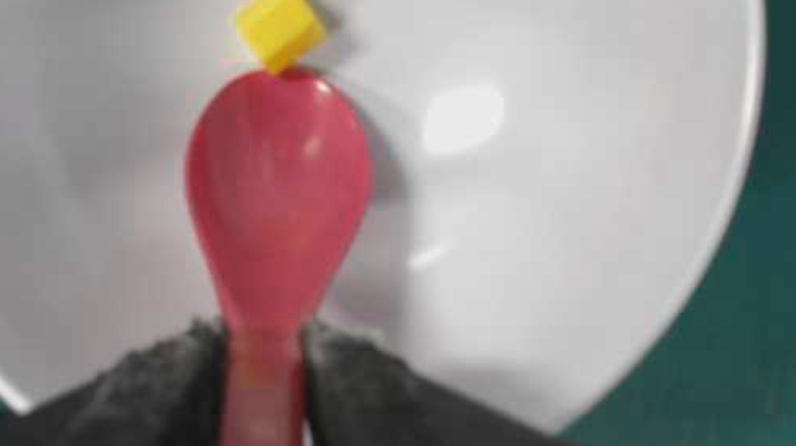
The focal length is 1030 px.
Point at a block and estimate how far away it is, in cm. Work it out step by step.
Location: (280, 24)
Opposite edges: (252, 48), (307, 5)
Apparent span = √((307 − 252)² + (48 − 5)²) = 70 px
Physical span ≈ 1.4 cm
Depth = focal length × physical span ÷ apparent span = 1030 × 1.4 ÷ 70 = 20.6 cm
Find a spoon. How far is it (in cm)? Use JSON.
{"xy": [277, 210], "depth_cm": 19.6}
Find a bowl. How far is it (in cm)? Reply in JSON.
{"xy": [574, 146], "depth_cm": 20.5}
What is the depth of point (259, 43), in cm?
21.4
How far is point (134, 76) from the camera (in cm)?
22.8
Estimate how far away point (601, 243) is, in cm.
19.0
